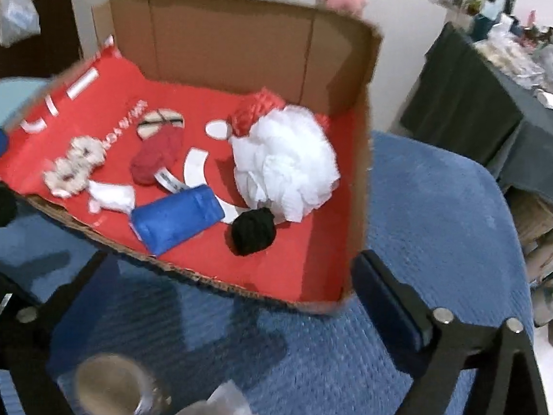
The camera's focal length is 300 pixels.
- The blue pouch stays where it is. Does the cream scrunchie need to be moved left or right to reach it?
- Right
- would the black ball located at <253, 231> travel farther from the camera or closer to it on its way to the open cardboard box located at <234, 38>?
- Farther
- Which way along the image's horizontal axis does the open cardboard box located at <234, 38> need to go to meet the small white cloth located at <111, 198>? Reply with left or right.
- Left
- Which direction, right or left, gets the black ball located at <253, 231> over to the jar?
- Left
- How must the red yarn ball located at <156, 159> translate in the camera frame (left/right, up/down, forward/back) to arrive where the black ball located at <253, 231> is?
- Right 86 mm; down 57 mm; back 40 mm
